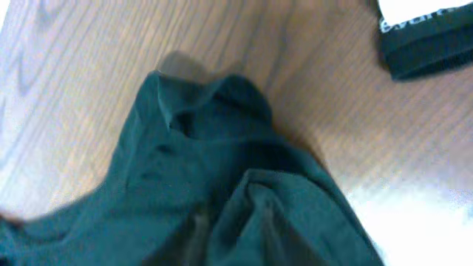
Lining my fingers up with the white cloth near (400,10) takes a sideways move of 8.5 centimeters right.
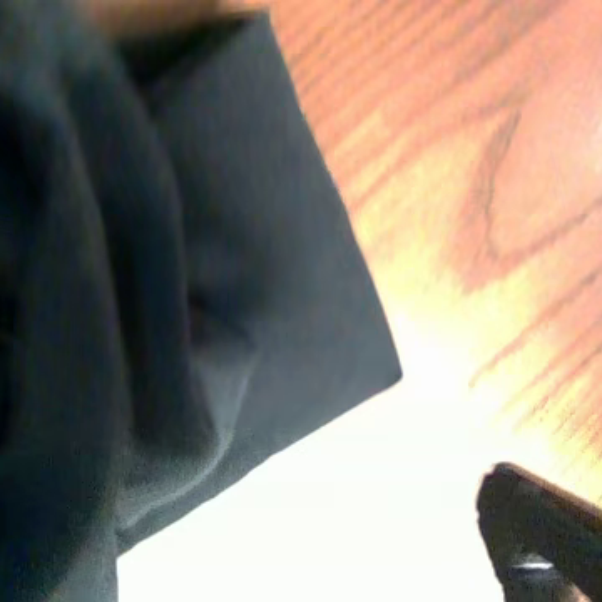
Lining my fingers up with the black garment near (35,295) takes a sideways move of 5.0 centimeters left.
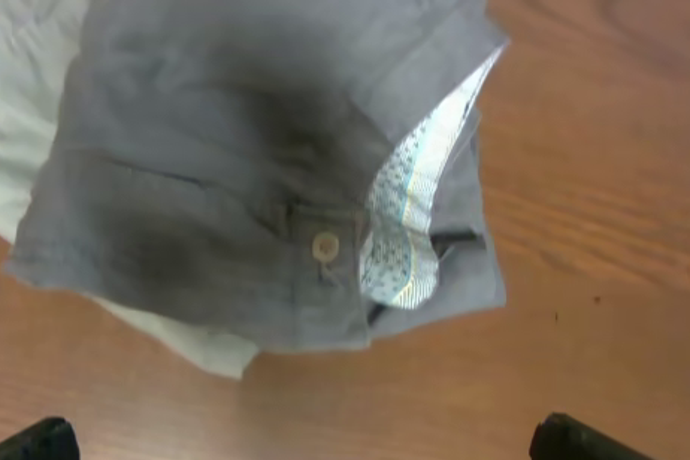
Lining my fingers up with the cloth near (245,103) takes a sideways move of 3.2 centimeters left.
